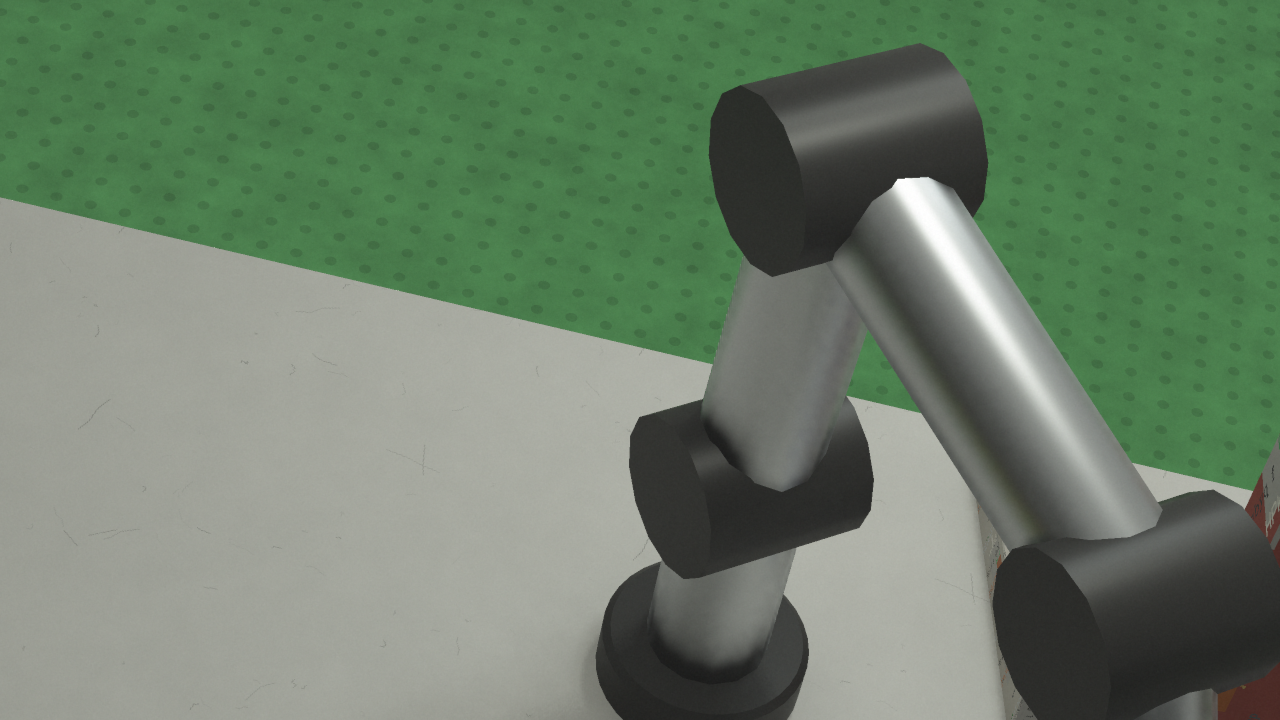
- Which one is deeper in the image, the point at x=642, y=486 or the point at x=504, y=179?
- The point at x=504, y=179 lies farther out.
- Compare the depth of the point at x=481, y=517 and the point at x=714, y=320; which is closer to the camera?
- The closer one is the point at x=481, y=517.
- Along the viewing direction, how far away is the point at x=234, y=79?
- Around 3.04 metres.
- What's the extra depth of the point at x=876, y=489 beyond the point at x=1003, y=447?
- 0.47 metres more distance.
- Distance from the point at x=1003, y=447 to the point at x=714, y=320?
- It's about 1.66 metres.
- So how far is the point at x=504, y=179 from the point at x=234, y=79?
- About 0.31 metres.
